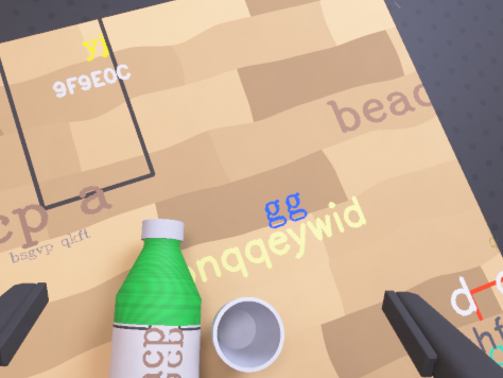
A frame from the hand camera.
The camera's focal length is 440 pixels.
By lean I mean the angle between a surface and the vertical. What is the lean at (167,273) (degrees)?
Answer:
61
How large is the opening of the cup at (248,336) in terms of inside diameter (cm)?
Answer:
4.2
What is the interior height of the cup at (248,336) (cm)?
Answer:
4.8
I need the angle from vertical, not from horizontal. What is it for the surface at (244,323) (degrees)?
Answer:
90
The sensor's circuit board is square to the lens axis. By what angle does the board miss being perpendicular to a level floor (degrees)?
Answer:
72
